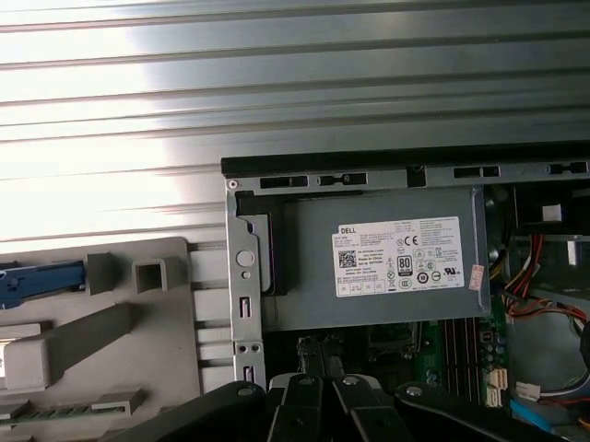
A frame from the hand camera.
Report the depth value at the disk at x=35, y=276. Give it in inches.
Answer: 10.3 in.
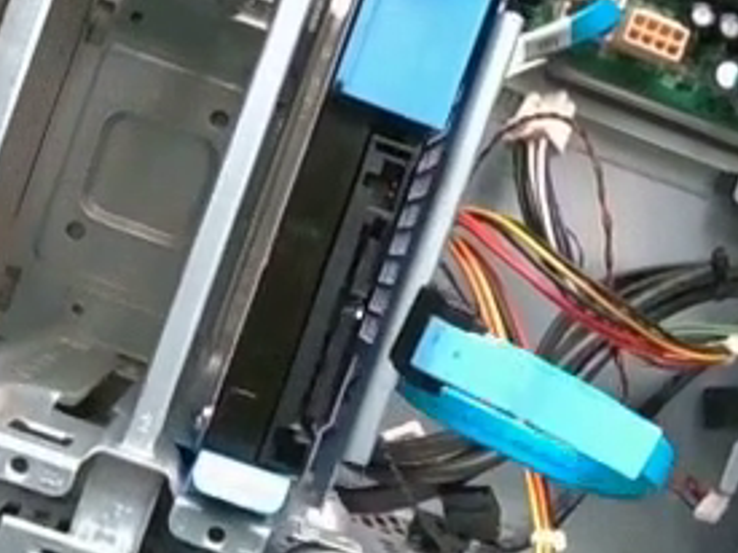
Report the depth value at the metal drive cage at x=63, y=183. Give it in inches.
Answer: 12.9 in.
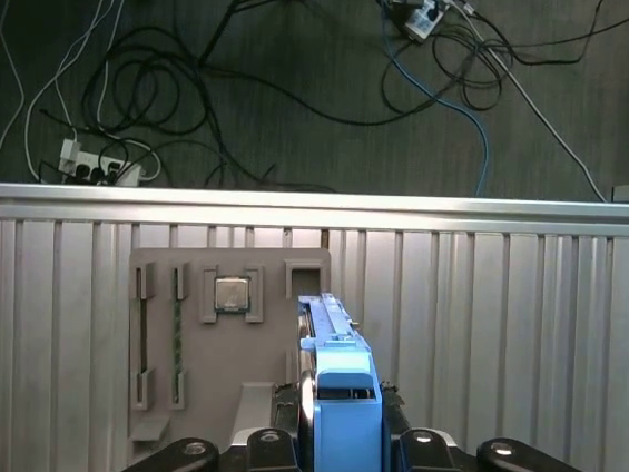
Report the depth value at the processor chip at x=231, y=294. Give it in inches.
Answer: 17.5 in.
